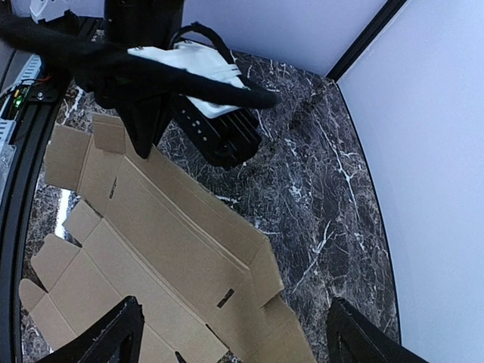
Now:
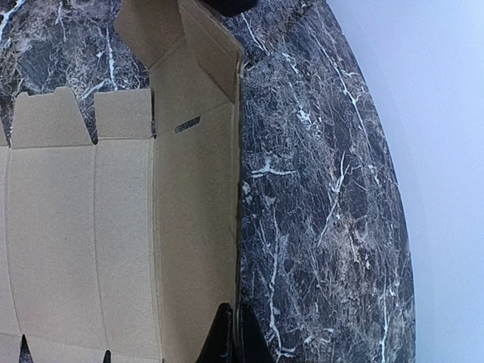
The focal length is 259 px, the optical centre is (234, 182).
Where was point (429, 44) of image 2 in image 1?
[418, 123]
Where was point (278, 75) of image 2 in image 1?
[278, 157]
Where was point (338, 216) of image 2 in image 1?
[316, 272]
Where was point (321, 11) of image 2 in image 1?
[329, 98]
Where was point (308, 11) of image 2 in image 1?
[317, 99]
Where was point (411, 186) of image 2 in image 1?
[400, 253]
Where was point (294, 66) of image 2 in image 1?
[294, 149]
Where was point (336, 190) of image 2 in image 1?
[317, 251]
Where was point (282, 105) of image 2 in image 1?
[277, 181]
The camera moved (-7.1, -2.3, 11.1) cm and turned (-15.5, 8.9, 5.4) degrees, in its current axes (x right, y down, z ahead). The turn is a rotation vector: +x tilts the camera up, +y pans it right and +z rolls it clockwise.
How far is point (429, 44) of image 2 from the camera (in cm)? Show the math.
Match in image 1: (418, 123)
Lens distortion: too large to triangulate
Depth by eye ~ 37.8 cm
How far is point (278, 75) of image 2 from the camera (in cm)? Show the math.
Match in image 1: (278, 157)
Lens distortion: too large to triangulate
Depth by eye ~ 37.5 cm
